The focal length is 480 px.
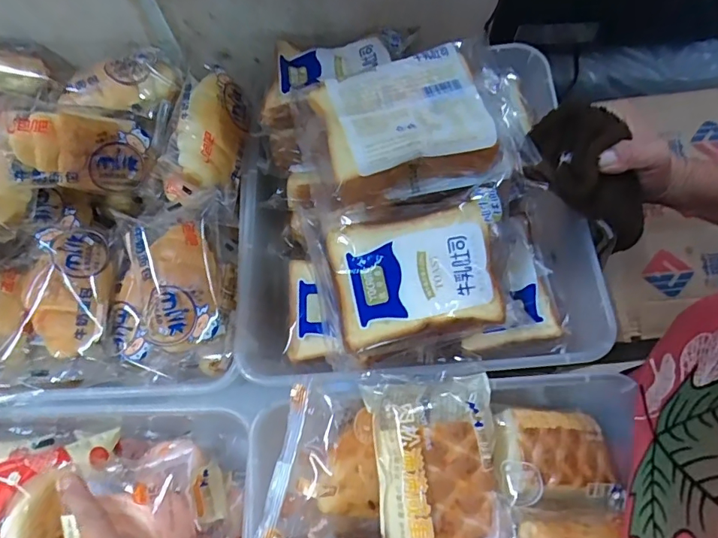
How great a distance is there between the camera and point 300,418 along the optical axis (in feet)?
1.044

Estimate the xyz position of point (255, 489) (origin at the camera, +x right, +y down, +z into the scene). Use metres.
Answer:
(-0.069, 0.147, 0.317)

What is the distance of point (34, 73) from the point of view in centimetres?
35.4

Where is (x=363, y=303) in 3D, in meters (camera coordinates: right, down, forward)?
(0.003, 0.023, 0.311)

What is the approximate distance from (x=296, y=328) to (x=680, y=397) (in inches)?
10.35

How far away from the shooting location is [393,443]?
295mm

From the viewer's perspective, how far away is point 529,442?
32.4 centimetres

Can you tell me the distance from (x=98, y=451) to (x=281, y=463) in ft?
0.544

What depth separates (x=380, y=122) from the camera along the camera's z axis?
0.294 metres

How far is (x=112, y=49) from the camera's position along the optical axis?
381 mm

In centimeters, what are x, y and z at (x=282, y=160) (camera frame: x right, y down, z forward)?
(-6.2, -8.9, 38.9)

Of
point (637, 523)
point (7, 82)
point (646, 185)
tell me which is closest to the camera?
point (637, 523)

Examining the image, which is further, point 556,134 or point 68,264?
point 68,264

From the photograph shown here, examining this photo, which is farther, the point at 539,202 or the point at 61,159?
the point at 539,202

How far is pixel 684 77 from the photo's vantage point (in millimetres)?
413

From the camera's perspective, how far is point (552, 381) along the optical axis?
0.333m

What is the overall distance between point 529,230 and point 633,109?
0.496 feet

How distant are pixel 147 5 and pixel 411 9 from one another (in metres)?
0.189

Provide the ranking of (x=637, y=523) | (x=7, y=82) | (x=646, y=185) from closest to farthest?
(x=637, y=523), (x=646, y=185), (x=7, y=82)

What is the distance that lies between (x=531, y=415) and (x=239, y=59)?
0.359m

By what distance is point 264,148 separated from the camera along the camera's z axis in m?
0.374

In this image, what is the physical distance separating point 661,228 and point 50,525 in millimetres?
543
